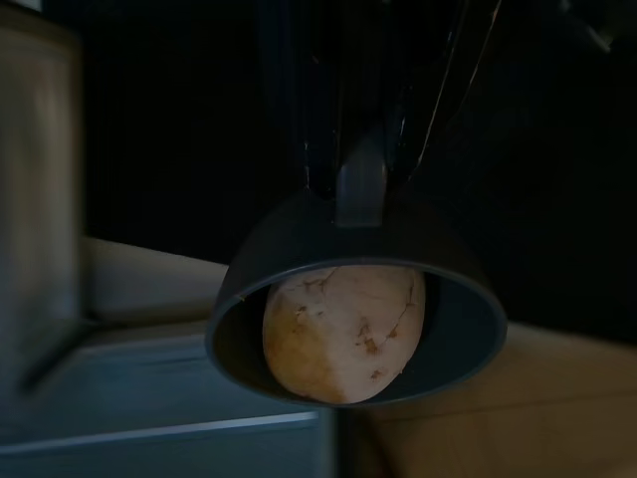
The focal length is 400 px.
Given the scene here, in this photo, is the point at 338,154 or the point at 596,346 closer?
the point at 338,154

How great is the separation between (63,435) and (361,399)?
59.4 cm

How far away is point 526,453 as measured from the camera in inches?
35.40

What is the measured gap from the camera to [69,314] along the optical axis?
0.699m

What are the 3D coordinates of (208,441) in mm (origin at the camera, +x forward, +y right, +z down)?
(533, -148, 265)

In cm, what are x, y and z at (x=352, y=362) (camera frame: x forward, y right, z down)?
(11.6, 1.0, 3.4)

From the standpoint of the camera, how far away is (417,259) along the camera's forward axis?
0.082m

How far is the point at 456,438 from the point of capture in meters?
0.888

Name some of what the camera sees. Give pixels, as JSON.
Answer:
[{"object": "dark bowl", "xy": [456, 324]}]

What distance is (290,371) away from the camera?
12.4 cm

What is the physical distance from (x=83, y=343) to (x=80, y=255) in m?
0.163

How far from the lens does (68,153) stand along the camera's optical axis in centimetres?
64.5

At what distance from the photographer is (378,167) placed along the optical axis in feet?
0.259

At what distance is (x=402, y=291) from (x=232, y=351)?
60 millimetres

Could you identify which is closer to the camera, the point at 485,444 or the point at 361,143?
the point at 361,143

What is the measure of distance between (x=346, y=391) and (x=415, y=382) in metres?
0.032

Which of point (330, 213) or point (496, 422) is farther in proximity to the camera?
point (496, 422)

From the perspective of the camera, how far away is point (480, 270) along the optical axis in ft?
0.308
